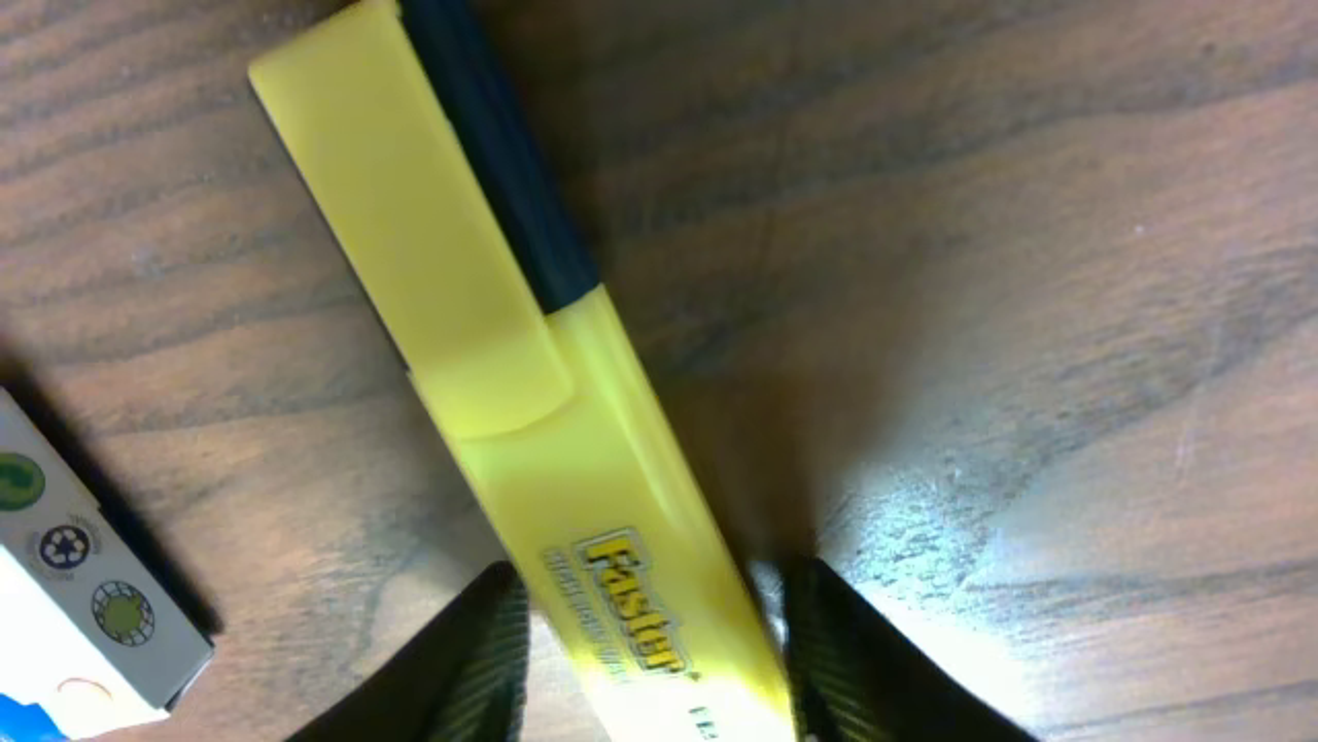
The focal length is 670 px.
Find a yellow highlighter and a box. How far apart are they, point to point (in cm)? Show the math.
Yellow highlighter: pixel (382, 91), depth ≈ 6.4 cm
Box: pixel (108, 652), depth ≈ 9.0 cm
Difference across the image ≈ 8.1 cm
Depth difference = 9.0 − 6.4 = 2.6 cm
Distance = √(difference across the image² + depth difference²) = √(8.1² + 2.6²) = 8.5 cm
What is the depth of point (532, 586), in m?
0.083
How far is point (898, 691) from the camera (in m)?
0.063
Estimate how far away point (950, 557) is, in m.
0.093
